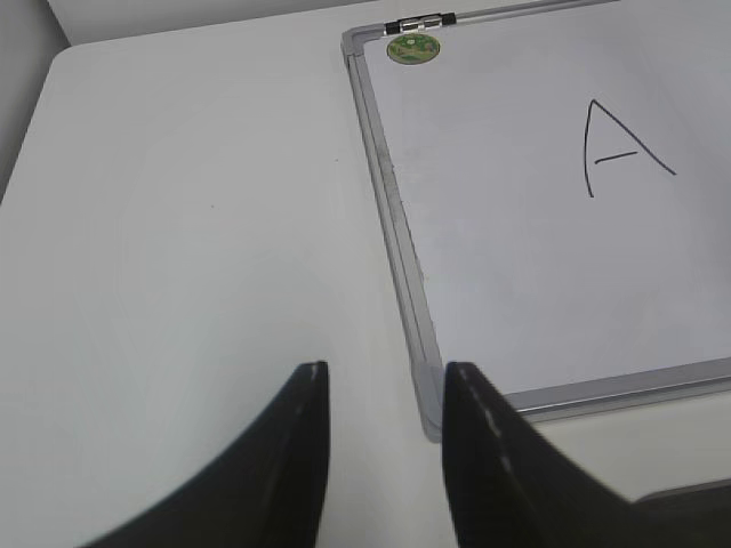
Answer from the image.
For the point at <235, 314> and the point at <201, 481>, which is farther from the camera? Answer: The point at <235, 314>.
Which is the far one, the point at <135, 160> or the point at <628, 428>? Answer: The point at <135, 160>.
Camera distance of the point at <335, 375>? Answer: 378 mm.
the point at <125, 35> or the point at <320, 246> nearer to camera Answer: The point at <320, 246>.
